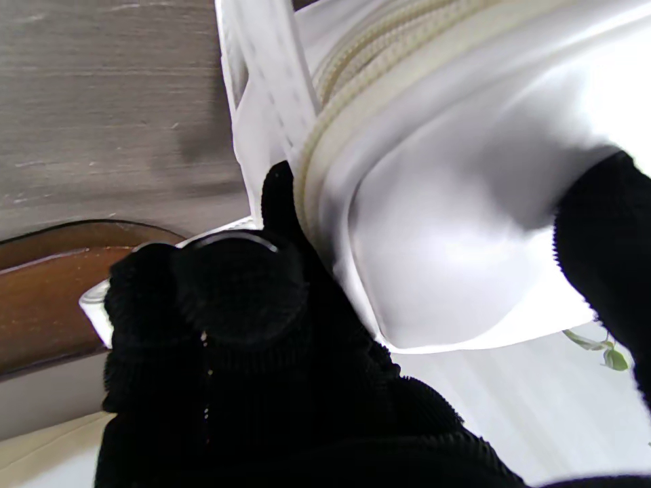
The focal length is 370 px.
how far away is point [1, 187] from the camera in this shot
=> 13.8 centimetres
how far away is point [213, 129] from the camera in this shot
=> 15.6 centimetres
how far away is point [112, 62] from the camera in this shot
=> 11.7 centimetres
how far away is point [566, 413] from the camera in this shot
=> 52.1 centimetres
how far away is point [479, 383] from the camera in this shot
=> 51.0 centimetres
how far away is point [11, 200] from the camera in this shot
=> 14.5 centimetres
